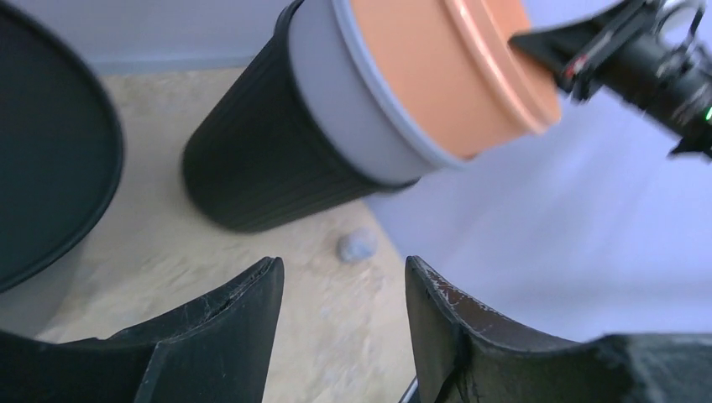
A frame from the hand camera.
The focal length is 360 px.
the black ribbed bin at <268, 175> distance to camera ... 401 mm
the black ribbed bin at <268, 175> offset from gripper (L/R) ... 96 mm to the left
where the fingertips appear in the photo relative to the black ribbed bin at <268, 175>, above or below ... below
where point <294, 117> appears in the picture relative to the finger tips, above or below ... above
